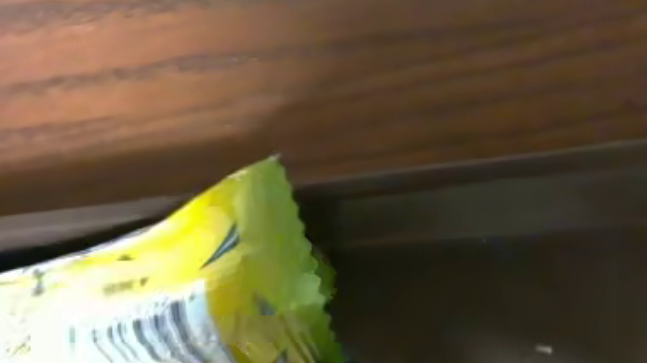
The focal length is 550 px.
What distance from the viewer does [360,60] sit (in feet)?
0.377

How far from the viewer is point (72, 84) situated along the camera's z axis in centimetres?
13.3

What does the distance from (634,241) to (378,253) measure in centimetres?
4.7

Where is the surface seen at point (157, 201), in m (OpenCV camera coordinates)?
(-0.037, 0.005, 0.124)

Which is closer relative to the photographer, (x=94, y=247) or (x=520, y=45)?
(x=520, y=45)

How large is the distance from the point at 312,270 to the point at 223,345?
2.1 cm

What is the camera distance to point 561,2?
10.5 cm

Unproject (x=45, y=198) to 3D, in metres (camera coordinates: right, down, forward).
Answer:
(-0.068, 0.004, 0.134)

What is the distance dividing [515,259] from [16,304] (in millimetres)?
105

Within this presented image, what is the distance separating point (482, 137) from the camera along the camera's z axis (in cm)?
10.8

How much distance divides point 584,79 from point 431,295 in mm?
50

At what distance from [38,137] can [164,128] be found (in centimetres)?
3.5

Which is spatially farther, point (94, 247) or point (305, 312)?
point (94, 247)

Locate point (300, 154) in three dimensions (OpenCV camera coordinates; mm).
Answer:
(-5, -6, 118)

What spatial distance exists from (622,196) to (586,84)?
0.072 ft

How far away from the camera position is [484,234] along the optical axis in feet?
0.351

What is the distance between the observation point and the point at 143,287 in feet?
0.352

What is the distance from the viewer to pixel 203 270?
10.3cm

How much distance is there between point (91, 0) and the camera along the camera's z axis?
0.132 metres

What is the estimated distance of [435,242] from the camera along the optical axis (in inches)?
4.31

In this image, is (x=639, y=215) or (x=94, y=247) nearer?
(x=639, y=215)
